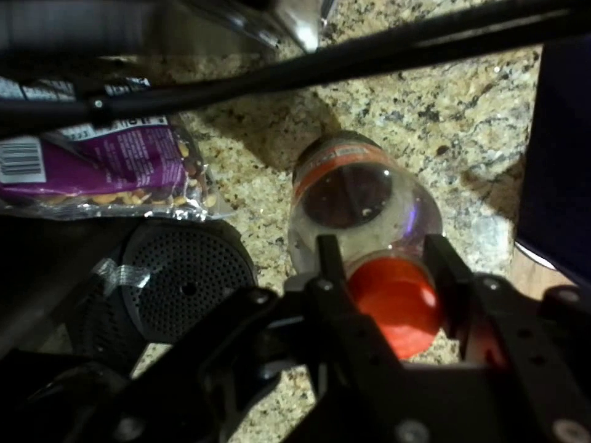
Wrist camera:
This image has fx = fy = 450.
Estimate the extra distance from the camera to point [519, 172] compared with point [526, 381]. 12.0 in.
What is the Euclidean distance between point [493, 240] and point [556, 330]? 12.2 in.
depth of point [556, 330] 4.6 in.
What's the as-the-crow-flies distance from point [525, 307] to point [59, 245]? 10.6 in.
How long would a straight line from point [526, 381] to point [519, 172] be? 13.7 in.
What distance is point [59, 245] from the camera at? 11.2 in.
